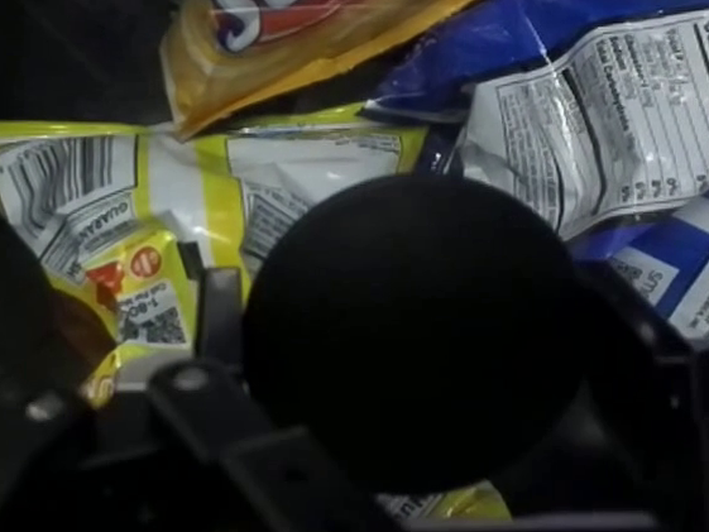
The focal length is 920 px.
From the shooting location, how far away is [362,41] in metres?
0.253

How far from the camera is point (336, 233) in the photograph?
0.152 meters

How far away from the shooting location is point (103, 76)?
0.262 meters

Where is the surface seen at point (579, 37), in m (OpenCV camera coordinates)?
(0.057, -0.059, 0.243)

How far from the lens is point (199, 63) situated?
9.97 inches

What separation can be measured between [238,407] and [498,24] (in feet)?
0.542

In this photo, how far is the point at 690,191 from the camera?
242mm

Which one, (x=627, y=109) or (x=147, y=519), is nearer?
(x=147, y=519)

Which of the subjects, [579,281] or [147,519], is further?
[579,281]

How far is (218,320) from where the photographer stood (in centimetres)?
14.4

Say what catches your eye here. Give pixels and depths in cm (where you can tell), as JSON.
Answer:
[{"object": "blue bag", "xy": [660, 106], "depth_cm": 24.0}, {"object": "yellow bag", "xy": [178, 177]}]

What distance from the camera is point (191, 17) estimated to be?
251 mm

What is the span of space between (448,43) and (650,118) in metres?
0.055

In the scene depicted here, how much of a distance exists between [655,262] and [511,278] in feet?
0.351

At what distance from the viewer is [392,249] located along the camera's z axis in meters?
0.153

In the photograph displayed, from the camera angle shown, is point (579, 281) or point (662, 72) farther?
point (662, 72)

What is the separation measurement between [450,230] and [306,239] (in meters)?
0.024

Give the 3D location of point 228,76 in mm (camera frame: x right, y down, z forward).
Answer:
(-36, -53, 254)
